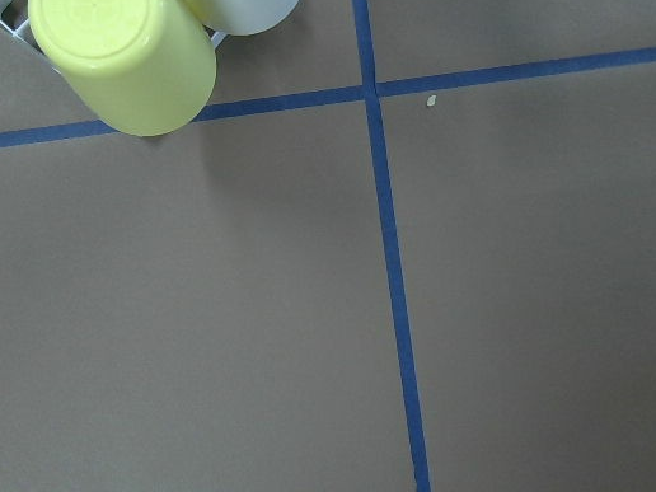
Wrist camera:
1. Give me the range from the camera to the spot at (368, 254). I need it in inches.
The depth is 15.5 inches.
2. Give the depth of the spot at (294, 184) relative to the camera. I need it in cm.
I'd estimate 39.4 centimeters.
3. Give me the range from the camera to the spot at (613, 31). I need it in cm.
About 39.9 centimeters from the camera.
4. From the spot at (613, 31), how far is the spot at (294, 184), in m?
Estimated: 0.236 meters.
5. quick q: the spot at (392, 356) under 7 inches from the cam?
No.
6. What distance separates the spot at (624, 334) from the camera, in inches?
Its depth is about 15.6 inches.
